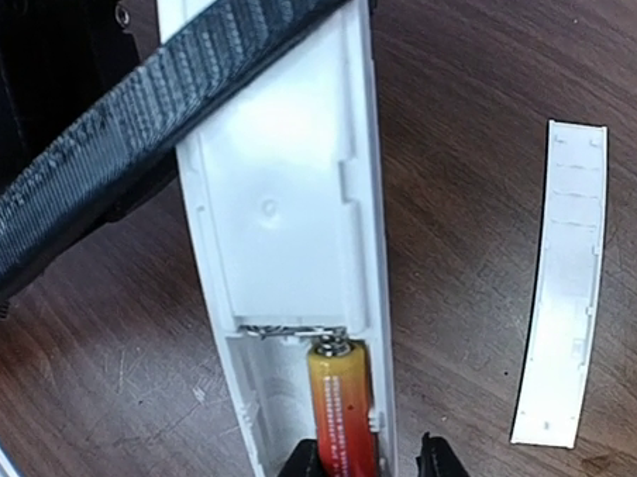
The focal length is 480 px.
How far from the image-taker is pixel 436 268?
0.694 ft

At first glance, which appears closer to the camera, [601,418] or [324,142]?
[324,142]

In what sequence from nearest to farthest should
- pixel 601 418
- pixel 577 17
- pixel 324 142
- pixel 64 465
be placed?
pixel 324 142
pixel 601 418
pixel 577 17
pixel 64 465

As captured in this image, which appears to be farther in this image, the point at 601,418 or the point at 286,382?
the point at 601,418

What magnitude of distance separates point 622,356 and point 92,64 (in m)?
0.225

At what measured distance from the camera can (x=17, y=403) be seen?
0.911ft

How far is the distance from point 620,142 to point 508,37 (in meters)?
0.079

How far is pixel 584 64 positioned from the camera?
20.3 cm

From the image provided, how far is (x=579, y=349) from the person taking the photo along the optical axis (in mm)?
186

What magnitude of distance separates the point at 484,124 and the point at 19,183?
0.668ft

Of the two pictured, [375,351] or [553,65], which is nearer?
[375,351]

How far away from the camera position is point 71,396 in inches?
10.35

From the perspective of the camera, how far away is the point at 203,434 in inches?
9.19

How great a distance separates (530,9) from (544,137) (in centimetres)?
7.4

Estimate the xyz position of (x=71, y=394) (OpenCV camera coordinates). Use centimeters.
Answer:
(-15.6, 9.9, 26.3)

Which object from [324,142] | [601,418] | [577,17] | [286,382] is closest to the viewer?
[324,142]

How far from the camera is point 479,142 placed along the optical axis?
214 millimetres

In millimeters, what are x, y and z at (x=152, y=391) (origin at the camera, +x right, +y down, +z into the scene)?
(-92, 85, 246)

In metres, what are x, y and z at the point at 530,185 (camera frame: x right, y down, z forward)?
(0.097, -0.024, 0.204)

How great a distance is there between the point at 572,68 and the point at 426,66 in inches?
2.99

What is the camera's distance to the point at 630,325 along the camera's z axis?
0.181 meters

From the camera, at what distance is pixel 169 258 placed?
253 mm
